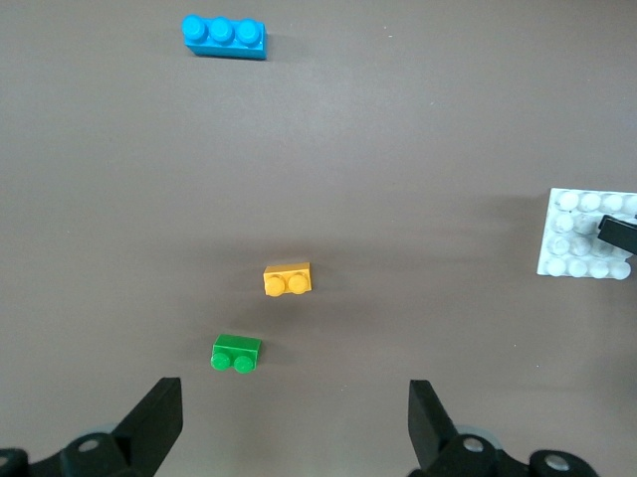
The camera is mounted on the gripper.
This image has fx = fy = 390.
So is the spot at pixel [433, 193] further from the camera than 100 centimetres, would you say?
nope

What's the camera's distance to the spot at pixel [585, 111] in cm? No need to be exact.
about 52 centimetres

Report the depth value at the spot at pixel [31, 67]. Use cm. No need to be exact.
about 49 centimetres

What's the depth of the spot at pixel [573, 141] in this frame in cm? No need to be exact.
about 53 centimetres

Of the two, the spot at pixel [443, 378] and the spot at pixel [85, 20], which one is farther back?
the spot at pixel [443, 378]

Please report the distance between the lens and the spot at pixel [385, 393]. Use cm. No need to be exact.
about 60 centimetres

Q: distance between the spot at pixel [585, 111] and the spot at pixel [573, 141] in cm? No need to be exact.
about 4 centimetres

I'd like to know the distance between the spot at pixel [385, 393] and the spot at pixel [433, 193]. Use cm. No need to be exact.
about 31 centimetres

